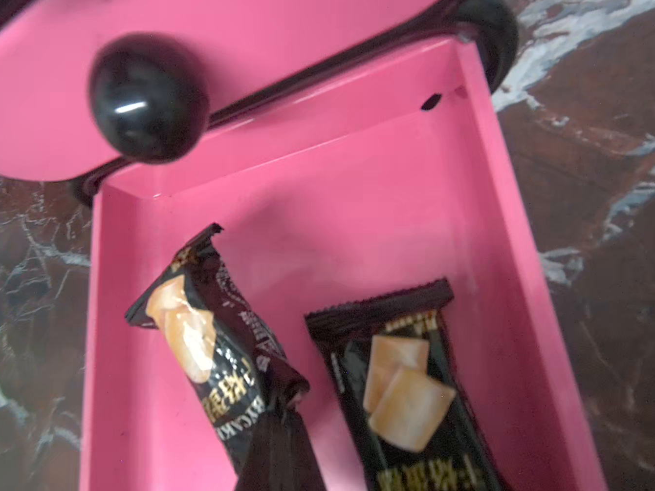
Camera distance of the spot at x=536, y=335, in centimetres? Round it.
About 9 centimetres from the camera.

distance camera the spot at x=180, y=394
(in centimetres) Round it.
About 15 centimetres.

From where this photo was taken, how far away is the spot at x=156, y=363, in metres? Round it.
About 0.16 metres from the camera.

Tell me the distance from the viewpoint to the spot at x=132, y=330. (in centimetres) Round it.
Looks like 15 centimetres.

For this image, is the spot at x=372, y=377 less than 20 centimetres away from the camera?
yes

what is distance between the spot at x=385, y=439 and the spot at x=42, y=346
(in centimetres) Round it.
That's roughly 24 centimetres.

